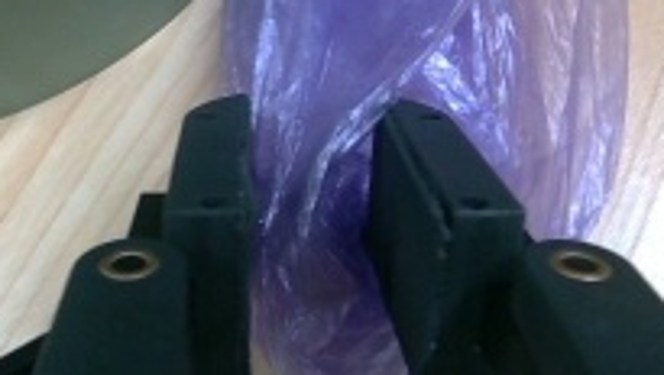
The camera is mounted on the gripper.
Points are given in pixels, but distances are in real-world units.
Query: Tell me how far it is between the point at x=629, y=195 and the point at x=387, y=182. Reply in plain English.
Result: The point at x=629, y=195 and the point at x=387, y=182 sit about 5.1 cm from each other.
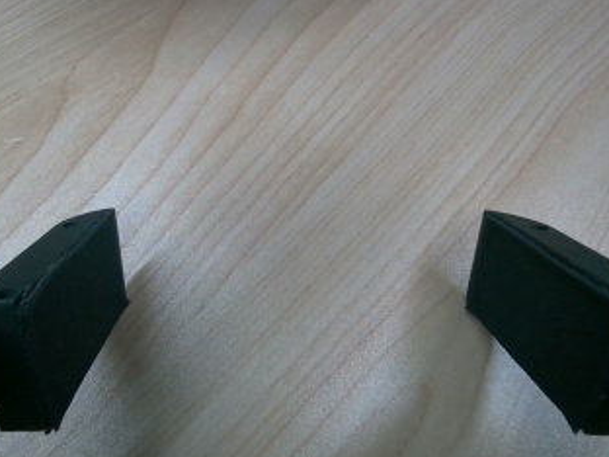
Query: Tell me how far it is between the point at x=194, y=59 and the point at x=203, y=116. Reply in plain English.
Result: The point at x=194, y=59 and the point at x=203, y=116 sit about 2.3 cm from each other.
